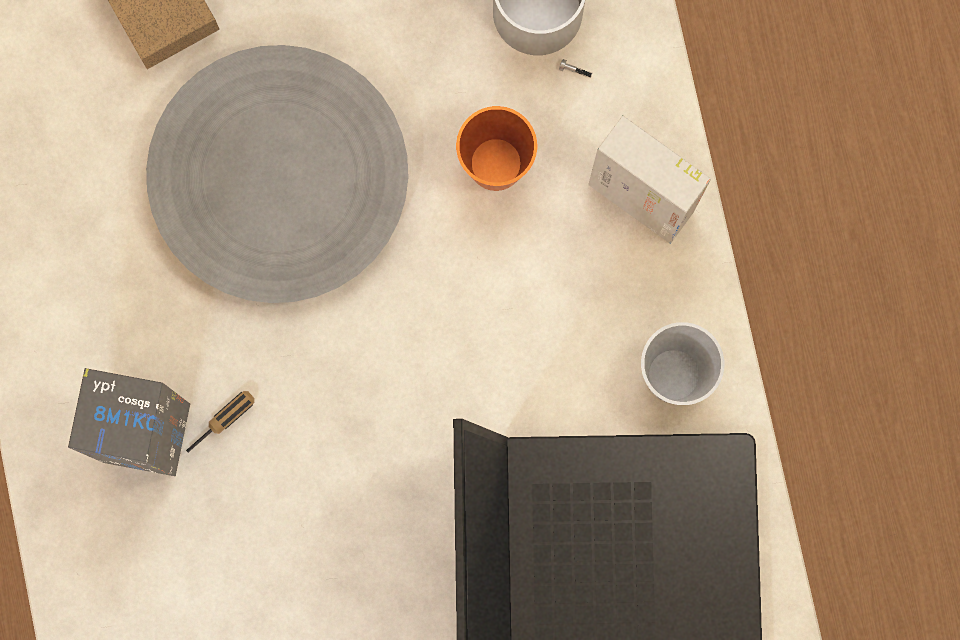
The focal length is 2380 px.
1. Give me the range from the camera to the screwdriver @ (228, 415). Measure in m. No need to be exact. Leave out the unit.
2.2
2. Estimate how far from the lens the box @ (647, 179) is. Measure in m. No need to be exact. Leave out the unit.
2.1
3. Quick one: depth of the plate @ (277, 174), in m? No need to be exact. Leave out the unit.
2.3
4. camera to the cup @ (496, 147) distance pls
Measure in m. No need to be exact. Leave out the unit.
2.3
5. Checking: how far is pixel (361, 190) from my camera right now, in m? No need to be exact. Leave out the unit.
2.3
